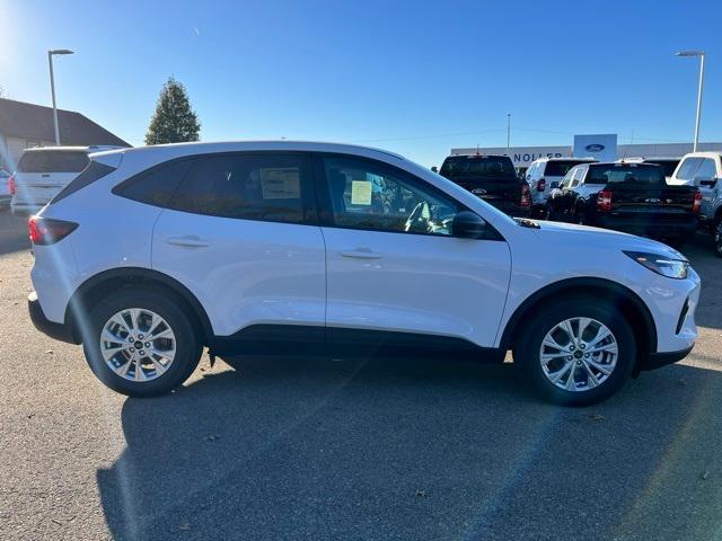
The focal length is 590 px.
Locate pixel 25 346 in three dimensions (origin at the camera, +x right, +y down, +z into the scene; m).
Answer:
(-3.09, 0.70, 5.40)

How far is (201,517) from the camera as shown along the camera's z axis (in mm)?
2822

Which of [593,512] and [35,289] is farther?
[35,289]

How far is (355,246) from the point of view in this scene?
3934 millimetres

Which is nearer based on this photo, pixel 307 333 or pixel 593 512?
pixel 593 512

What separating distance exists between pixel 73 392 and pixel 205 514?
205 cm

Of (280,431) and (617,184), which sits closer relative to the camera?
(280,431)

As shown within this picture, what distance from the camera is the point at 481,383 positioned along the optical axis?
4.56 meters

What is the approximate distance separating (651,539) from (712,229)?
10.4m

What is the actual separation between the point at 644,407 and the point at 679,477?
38.9 inches

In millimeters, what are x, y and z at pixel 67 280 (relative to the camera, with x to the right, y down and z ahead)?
(-2042, 67, 4070)

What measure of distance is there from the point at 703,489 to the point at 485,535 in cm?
128

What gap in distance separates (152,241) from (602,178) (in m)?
10.7

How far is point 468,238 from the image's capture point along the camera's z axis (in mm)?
3893

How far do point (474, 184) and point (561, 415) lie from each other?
8.00 metres

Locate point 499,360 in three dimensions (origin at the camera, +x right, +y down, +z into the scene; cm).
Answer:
(97, 63, 411)

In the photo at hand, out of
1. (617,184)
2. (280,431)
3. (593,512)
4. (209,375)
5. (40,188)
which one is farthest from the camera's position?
(40,188)

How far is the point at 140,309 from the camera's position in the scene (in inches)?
161

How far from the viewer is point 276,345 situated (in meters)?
4.11

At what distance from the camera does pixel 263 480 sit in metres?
3.15

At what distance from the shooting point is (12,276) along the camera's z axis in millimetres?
8711

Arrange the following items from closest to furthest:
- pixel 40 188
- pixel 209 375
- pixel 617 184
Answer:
pixel 209 375
pixel 617 184
pixel 40 188

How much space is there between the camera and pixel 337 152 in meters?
4.14
